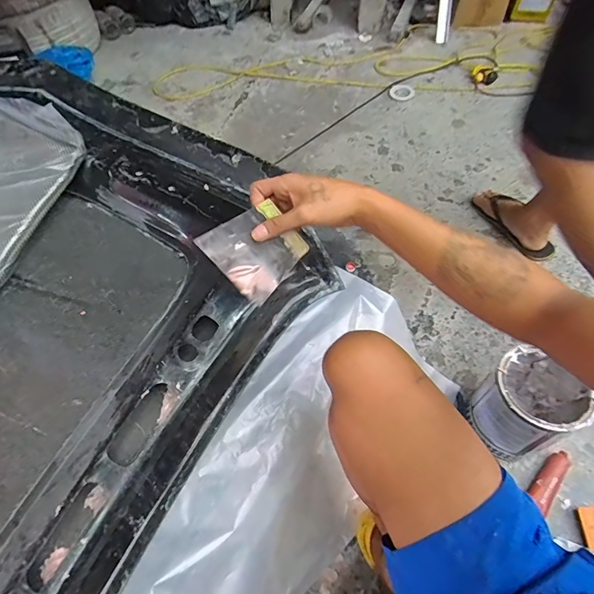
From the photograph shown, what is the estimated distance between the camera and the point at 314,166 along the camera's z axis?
4.476 feet

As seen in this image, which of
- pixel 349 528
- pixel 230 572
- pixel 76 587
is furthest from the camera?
pixel 349 528

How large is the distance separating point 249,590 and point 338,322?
443 millimetres

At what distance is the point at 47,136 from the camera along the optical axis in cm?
74.7

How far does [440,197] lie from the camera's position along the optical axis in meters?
1.241

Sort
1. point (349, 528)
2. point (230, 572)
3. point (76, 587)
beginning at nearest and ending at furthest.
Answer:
point (76, 587)
point (230, 572)
point (349, 528)

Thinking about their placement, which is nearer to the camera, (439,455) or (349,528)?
(439,455)

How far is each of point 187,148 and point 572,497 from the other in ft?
3.429

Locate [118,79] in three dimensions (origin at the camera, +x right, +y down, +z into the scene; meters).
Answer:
(-0.779, -0.945, 1.752)

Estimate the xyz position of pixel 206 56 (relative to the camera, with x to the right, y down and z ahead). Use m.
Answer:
(-0.415, -1.097, 1.852)

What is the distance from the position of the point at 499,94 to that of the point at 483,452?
4.779 feet

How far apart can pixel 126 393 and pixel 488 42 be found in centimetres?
185.4

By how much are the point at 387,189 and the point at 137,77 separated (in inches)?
48.73

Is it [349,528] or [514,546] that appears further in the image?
[349,528]

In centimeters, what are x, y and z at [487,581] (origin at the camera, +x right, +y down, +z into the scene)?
(19.6, 29.3, 40.5)

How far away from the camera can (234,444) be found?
61.9 centimetres

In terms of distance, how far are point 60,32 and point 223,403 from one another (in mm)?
1838

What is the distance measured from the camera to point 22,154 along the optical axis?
2.467 feet

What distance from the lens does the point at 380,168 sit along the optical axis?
4.357 feet

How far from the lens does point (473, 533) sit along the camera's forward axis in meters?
0.423

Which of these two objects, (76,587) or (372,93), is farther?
(372,93)

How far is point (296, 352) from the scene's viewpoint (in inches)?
28.02

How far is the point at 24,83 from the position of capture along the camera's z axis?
0.837m
